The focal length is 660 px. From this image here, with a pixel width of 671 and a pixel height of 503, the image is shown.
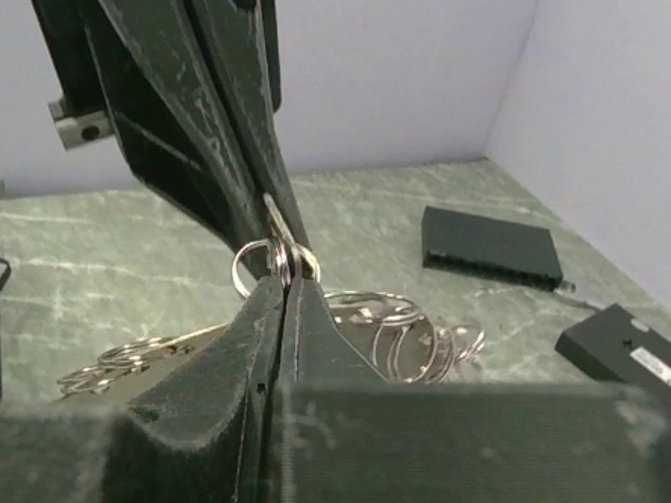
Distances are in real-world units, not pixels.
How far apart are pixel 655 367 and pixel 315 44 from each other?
52.8 centimetres

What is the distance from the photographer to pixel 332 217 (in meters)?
0.82

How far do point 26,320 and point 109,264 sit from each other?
108mm

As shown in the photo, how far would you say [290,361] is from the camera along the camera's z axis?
0.10 metres

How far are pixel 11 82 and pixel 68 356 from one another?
1.067ft

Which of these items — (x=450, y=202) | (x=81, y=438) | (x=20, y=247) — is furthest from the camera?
(x=450, y=202)

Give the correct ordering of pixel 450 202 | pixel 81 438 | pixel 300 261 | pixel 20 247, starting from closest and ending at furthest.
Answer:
pixel 81 438, pixel 300 261, pixel 20 247, pixel 450 202

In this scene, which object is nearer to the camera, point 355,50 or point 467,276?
point 467,276

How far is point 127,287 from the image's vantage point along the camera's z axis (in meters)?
0.66

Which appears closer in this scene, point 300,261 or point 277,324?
point 277,324

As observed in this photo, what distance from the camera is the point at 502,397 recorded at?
0.04m

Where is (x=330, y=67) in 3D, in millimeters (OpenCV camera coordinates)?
(-7, -240, 843)

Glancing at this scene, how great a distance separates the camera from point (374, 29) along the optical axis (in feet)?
2.75

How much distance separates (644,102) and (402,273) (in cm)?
35.7

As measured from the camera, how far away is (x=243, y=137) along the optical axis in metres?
0.17

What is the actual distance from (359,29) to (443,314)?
0.38m

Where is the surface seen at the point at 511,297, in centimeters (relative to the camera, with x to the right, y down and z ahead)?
(19.7, 5.1, 74.8)

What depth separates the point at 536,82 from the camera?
3.061 ft

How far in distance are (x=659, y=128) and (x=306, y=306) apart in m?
0.77

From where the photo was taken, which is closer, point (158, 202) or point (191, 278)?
point (191, 278)

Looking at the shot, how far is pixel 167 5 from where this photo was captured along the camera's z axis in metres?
0.17

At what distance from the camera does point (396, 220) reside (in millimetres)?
841

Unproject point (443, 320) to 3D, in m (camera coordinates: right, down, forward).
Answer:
(0.112, 0.071, 0.699)
